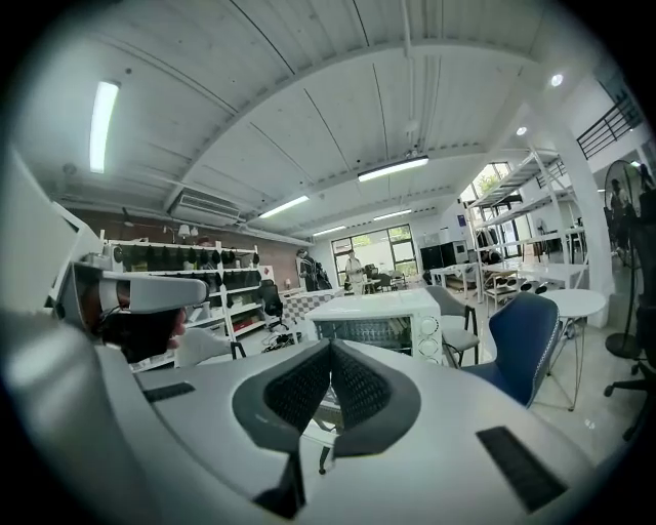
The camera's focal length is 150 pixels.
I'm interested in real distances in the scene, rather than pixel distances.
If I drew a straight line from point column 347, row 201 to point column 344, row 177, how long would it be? ~132 cm.
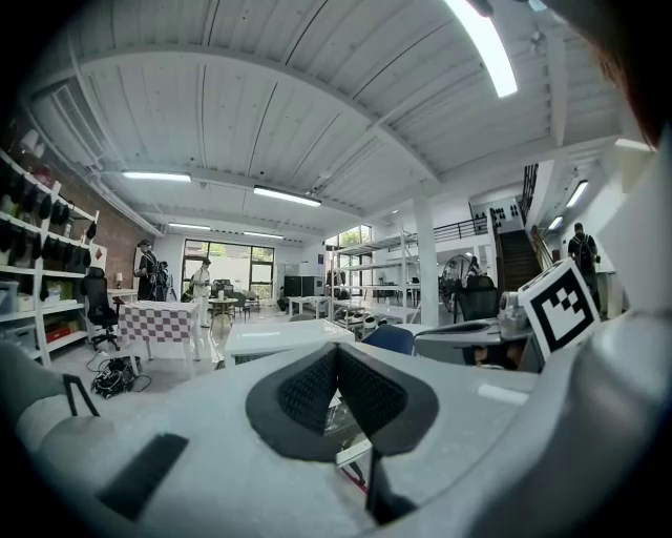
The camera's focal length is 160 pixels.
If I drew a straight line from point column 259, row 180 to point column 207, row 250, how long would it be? ~360 cm.
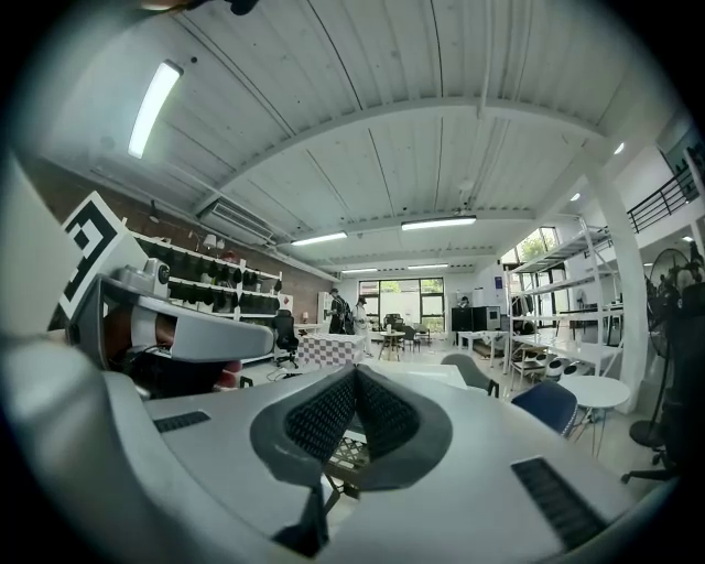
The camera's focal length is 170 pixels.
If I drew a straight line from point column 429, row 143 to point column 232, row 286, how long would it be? ~355 cm.
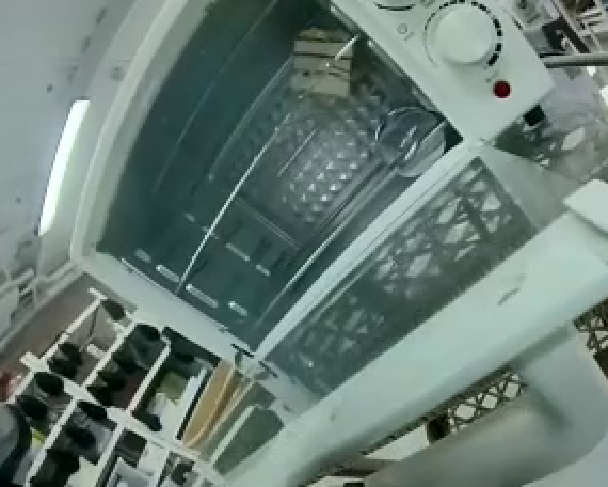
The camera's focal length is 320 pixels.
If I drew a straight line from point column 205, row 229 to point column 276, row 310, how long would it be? ~17 cm.
